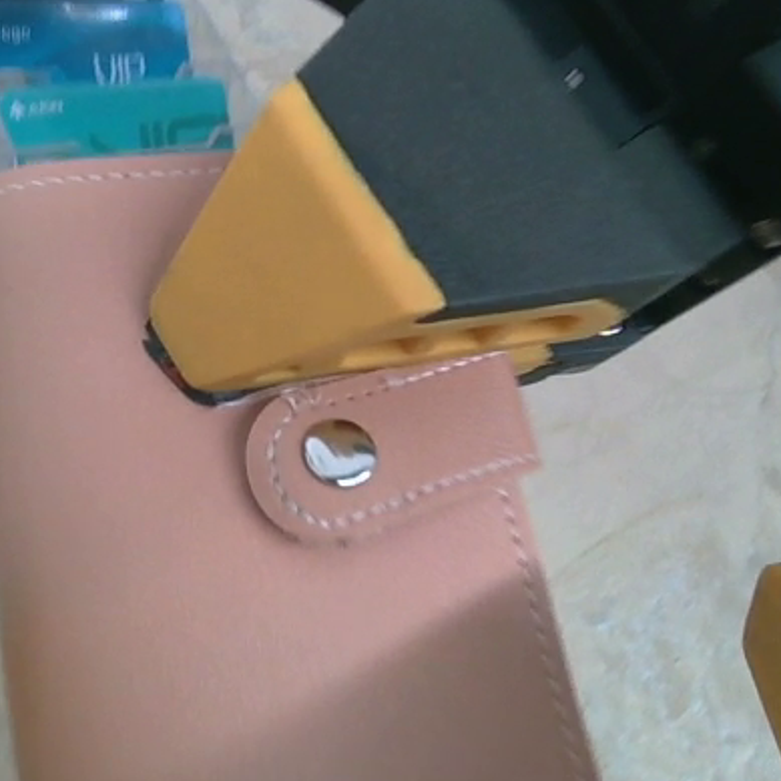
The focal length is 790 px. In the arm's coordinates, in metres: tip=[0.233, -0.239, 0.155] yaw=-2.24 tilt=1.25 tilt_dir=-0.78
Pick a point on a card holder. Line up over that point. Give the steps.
Card holder: at (153, 567)
Going straight down, the gripper lands at: (334, 626)
Offset right in the image ≈ -0.023 m
Offset up in the image ≈ 0.005 m
Image right, in the arm's axes = (cos(yaw), sin(yaw)) = (cos(-2.24), sin(-2.24)) = (-0.620, -0.784)
Image up, in the arm's axes = (-sin(yaw), cos(yaw)) = (0.784, -0.620)
Move = offset right × image right + offset up × image up = -0.023 × (-0.620, -0.784) + 0.005 × (0.784, -0.620) = (0.018, 0.015) m
New position = tip + move = (0.233, -0.239) + (0.018, 0.015) = (0.251, -0.224) m
Distance to move = √(0.018² + 0.015²) = 0.023 m
Lined up before the move (within 0.02 m)? 0.023 ≥ 0.02, so no
